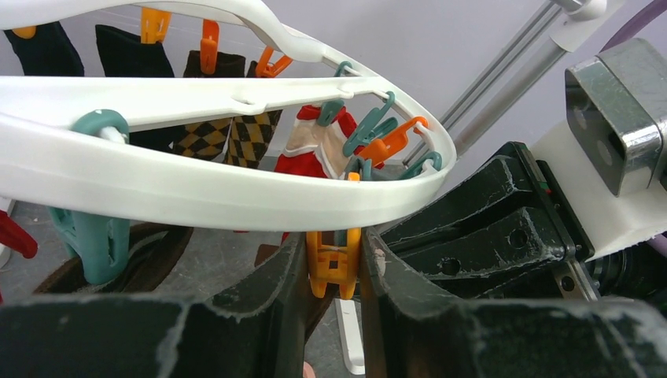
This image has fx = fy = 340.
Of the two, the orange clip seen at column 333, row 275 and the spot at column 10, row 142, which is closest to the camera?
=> The spot at column 10, row 142
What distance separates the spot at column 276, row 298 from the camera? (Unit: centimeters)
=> 7.2 centimeters
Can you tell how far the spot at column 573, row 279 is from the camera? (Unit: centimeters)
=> 13.6 centimeters
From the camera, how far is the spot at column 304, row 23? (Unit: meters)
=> 0.568 meters
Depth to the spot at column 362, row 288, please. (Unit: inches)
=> 4.7 inches
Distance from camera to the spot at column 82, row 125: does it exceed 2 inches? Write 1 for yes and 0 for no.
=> 1
